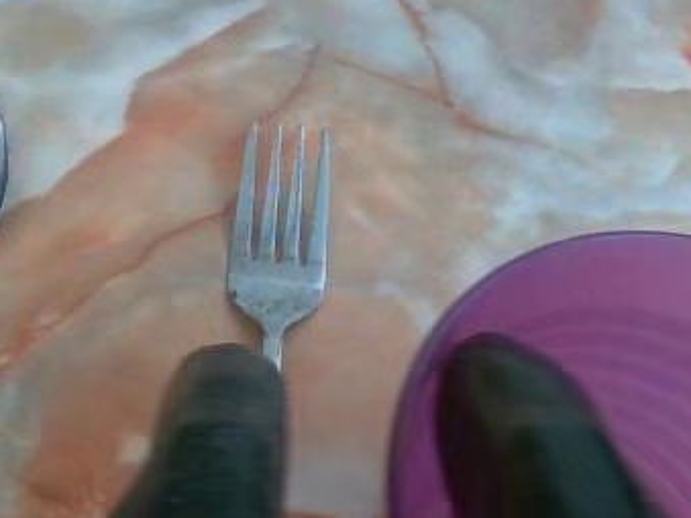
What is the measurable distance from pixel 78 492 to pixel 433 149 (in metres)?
0.136

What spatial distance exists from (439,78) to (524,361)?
176 mm

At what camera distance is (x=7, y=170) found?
0.670 ft

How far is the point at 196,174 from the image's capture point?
224 millimetres

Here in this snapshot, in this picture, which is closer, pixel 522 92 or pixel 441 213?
pixel 441 213

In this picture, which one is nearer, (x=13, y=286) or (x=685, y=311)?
(x=685, y=311)

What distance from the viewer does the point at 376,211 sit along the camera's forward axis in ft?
0.739

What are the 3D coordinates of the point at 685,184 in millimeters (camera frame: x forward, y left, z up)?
(249, -100, 21)

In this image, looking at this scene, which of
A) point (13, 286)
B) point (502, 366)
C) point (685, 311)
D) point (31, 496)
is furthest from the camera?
point (13, 286)

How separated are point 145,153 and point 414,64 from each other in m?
0.090

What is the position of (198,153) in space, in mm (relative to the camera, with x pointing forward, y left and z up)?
(228, 40, 28)

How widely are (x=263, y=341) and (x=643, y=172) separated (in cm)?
12.8

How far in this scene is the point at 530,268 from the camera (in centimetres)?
13.4

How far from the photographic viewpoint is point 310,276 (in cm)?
20.7

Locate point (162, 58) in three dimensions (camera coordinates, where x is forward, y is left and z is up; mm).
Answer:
(249, 55, 59)

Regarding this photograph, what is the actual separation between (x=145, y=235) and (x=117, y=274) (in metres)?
0.014

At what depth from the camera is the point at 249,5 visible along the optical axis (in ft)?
0.883

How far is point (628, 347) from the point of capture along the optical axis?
0.452 ft

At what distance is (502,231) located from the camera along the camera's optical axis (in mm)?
228

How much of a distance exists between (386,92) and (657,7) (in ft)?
0.370

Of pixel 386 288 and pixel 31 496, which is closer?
pixel 31 496

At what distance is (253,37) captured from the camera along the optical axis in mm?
260

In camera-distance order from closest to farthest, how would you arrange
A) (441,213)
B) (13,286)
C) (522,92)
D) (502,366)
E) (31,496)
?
(502,366) < (31,496) < (13,286) < (441,213) < (522,92)
